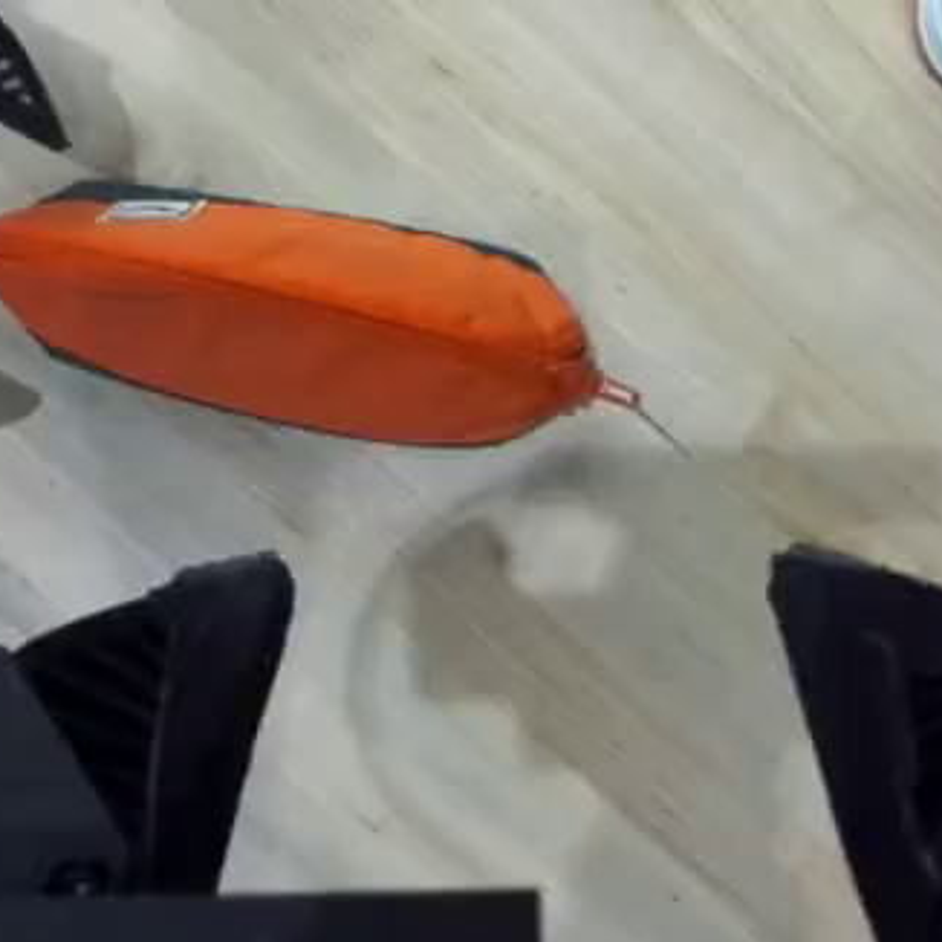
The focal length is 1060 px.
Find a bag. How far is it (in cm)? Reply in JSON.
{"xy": [284, 301], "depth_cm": 36.4}
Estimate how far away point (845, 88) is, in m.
0.446
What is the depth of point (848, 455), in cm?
44.8
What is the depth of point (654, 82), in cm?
44.7
